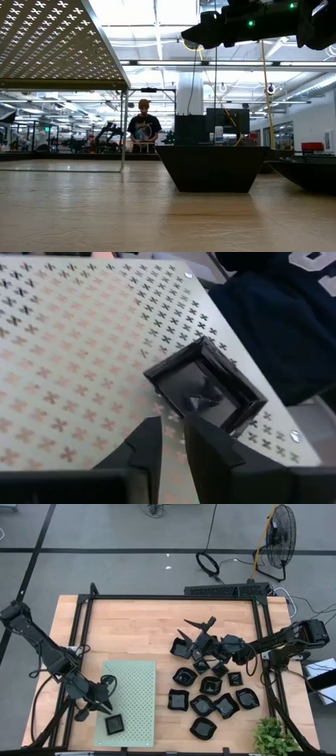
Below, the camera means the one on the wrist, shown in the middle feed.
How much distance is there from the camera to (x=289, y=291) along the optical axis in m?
0.503

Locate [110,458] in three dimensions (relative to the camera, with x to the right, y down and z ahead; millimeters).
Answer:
(-16, 23, 63)

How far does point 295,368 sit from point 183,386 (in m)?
0.433

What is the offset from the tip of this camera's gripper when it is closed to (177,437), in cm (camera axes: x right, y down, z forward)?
(0.4, 1.5, 2.5)

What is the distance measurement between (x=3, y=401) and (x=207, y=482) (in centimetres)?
10.3

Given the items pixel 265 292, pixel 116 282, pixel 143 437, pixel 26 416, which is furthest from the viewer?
pixel 265 292

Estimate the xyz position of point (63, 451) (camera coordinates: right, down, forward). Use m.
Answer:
(-0.052, 0.036, 0.107)

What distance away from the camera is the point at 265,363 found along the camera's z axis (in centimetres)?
51.3

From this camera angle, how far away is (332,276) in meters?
0.462

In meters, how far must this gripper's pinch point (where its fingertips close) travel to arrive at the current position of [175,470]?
0.034

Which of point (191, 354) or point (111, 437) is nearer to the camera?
point (111, 437)

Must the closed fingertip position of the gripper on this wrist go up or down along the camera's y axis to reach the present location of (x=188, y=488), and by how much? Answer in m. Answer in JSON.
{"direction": "down", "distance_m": 0.039}

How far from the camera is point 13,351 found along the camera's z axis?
12.2cm

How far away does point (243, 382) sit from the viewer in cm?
14.6

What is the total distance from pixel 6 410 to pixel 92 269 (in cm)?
12.8

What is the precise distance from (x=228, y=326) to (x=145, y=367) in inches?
3.92

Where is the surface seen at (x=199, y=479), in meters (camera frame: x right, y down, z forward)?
(0.012, 0.038, 0.084)

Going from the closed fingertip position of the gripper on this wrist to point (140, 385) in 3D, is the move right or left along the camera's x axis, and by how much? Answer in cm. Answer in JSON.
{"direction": "left", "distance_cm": 1.9}

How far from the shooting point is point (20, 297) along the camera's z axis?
141 millimetres

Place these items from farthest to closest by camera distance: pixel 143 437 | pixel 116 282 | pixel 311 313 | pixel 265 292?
pixel 265 292, pixel 311 313, pixel 116 282, pixel 143 437

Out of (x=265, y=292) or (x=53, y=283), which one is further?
(x=265, y=292)

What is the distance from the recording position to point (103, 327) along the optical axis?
0.509 feet

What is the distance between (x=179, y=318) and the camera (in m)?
0.191

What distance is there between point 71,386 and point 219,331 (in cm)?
13.4

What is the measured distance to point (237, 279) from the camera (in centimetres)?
55.8

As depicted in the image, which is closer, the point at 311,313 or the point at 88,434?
the point at 88,434

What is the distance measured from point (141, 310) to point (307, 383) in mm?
455
